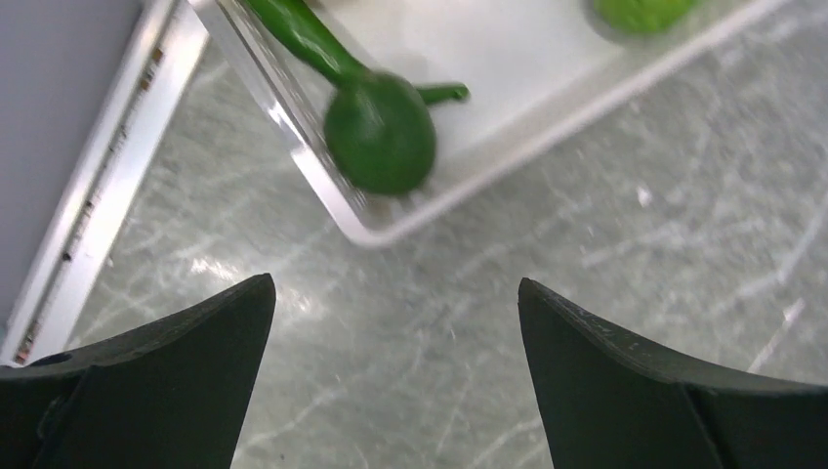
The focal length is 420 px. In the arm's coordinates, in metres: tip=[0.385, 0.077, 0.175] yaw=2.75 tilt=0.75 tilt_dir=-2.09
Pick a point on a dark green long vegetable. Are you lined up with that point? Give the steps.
Dark green long vegetable: pixel (381, 134)
Going straight down, the gripper lands at: (384, 248)
Offset right in the picture ≈ -0.001 m
Offset up in the picture ≈ 0.061 m
Picture right, in the arm's axes = (cos(yaw), sin(yaw)) = (cos(2.75), sin(2.75)) = (-0.924, 0.382)
Picture up, in the arm's axes = (-sin(yaw), cos(yaw)) = (-0.382, -0.924)
Move = offset right × picture right + offset up × picture up = -0.001 × (-0.924, 0.382) + 0.061 × (-0.382, -0.924) = (-0.022, -0.057) m
Target = tip + move = (0.385, 0.077) + (-0.022, -0.057) = (0.363, 0.020) m
Length of the move = √((-0.022)² + (-0.057)²) = 0.061 m
Lined up (within 0.02 m)? 0.061 ≥ 0.02, so no
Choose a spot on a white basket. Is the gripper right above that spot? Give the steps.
White basket: pixel (547, 73)
Going straight down, the gripper lands at: (384, 248)
Offset right in the picture ≈ 0.117 m
Offset up in the picture ≈ 0.111 m
Picture right, in the arm's axes = (cos(yaw), sin(yaw)) = (cos(2.75), sin(2.75)) = (-0.924, 0.382)
Picture up, in the arm's axes = (-sin(yaw), cos(yaw)) = (-0.382, -0.924)
Move = offset right × picture right + offset up × picture up = 0.117 × (-0.924, 0.382) + 0.111 × (-0.382, -0.924) = (-0.151, -0.058) m
Target = tip + move = (0.385, 0.077) + (-0.151, -0.058) = (0.234, 0.019) m
Length of the move = √((-0.151)² + (-0.058)²) = 0.162 m
Lined up (within 0.02 m)? 0.162 ≥ 0.02, so no
